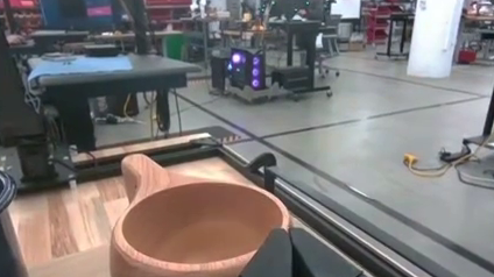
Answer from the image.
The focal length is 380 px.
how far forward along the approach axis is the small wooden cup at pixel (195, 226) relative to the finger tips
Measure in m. It's 0.104 m.
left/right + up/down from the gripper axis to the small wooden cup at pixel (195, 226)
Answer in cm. It's 4.2 cm to the left and 5.1 cm down in the gripper's frame.
